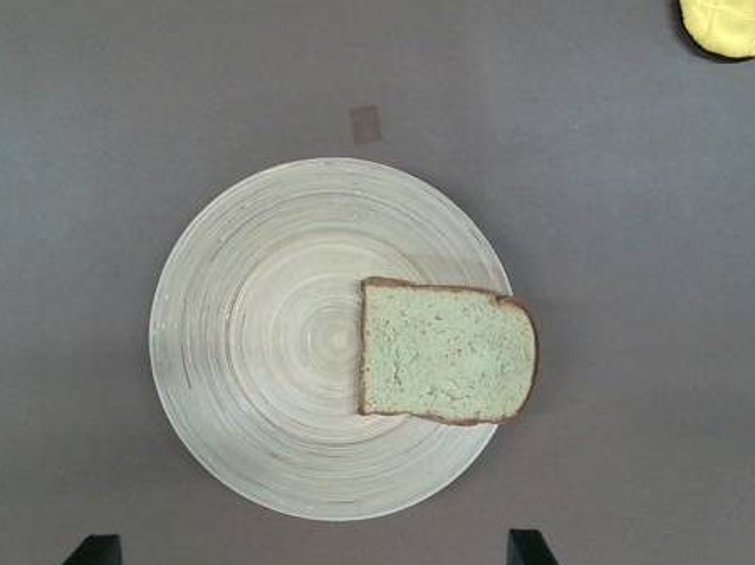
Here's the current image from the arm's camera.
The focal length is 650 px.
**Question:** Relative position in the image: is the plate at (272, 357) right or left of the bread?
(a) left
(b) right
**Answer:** (a) left

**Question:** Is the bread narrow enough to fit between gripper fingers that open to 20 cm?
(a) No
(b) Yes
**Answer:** (b) Yes

